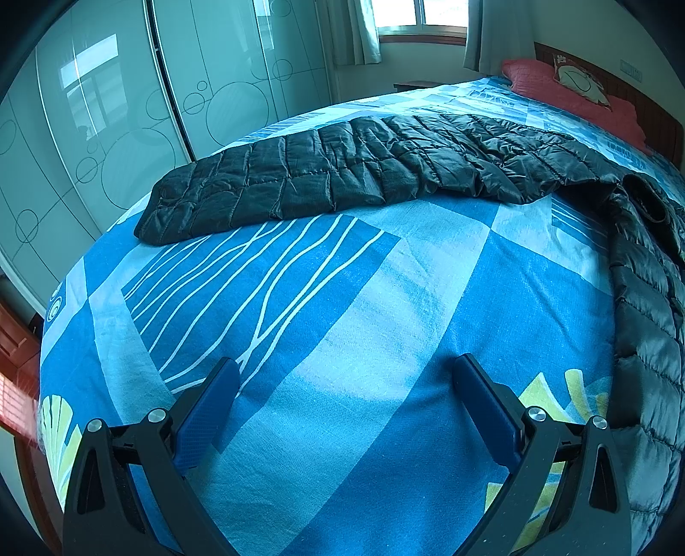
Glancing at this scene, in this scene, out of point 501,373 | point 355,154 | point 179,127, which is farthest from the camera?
point 179,127

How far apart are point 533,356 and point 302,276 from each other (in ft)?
0.398

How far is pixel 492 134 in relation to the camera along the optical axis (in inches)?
8.32

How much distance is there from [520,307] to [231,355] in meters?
0.141

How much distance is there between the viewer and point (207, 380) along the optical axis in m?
0.084

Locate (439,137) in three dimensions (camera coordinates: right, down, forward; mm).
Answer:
(85, -135, 200)

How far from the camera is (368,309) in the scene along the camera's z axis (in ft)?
0.389

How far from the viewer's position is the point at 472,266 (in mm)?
129

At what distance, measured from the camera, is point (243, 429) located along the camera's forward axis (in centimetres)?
8.8

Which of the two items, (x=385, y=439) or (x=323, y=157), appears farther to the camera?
(x=323, y=157)

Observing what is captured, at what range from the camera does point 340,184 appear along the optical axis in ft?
0.568

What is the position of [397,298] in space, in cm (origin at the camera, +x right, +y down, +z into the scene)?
(2.4, 0.6, 12.1)

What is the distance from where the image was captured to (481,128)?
223 mm

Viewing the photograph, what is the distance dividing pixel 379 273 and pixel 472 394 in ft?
0.240

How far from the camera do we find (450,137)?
8.00 inches

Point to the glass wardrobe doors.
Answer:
(107, 128)

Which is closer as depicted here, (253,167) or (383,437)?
(383,437)

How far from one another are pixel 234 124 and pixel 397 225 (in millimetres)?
1827
